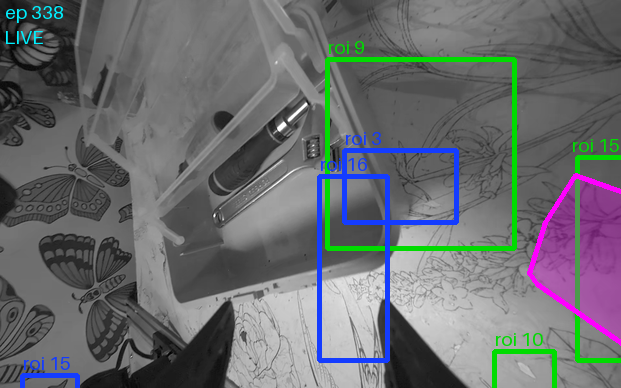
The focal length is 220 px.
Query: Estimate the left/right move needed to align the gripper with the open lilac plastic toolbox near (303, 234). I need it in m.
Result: Left by 0.004 m
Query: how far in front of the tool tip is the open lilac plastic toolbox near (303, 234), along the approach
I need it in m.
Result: 0.121 m
